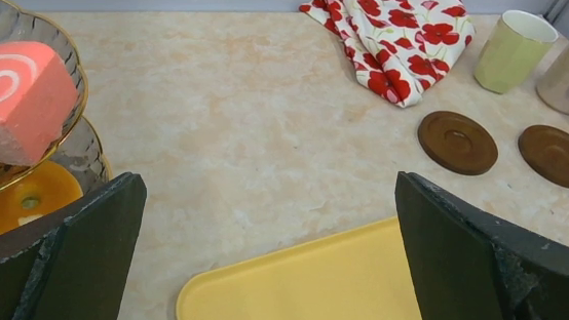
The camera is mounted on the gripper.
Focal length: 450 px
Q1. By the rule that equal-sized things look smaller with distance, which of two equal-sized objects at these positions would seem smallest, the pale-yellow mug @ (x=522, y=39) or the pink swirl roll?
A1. the pale-yellow mug

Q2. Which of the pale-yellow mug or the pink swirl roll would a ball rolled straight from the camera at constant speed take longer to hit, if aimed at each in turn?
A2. the pale-yellow mug

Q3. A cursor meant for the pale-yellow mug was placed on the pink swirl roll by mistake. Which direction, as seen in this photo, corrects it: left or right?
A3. right

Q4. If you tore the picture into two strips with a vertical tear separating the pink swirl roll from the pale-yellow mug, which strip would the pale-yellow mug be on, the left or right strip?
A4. right

